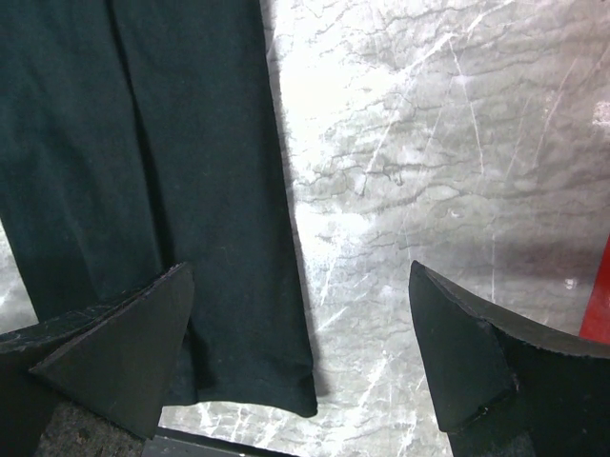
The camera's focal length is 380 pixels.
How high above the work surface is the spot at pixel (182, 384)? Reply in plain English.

It's 2.4 centimeters up.

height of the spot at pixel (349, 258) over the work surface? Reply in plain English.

Its height is 0.0 centimeters.

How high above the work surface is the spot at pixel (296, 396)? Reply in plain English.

It's 1.9 centimeters up.

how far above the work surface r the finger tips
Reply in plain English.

The tips are 7.0 centimeters up.

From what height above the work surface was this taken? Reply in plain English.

The camera is at 20.4 centimeters.

